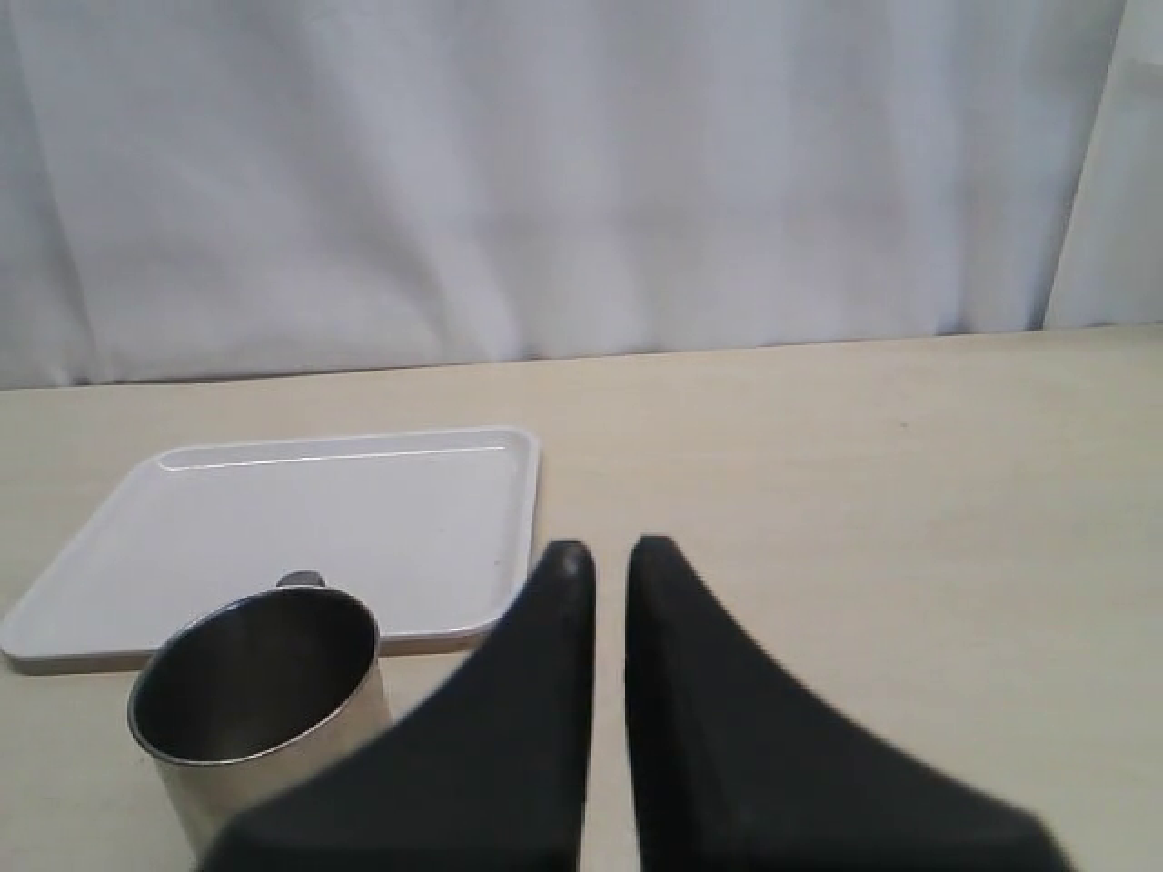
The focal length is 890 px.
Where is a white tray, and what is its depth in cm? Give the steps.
Pixel: (413, 522)
Endpoints: (55, 560), (532, 529)
Span in pixels = √((532 - 55)² + (560 - 529)²) = 478 px
Actual span ≈ 27.6 cm
Distance from the camera = focal length × actual span / span in pixels = 890 × 27.6 / 478 = 51.4 cm
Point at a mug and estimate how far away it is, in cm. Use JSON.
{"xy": [264, 691], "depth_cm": 35.8}
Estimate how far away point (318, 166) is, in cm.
65.9
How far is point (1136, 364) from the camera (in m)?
0.661
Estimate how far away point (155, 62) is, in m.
0.624
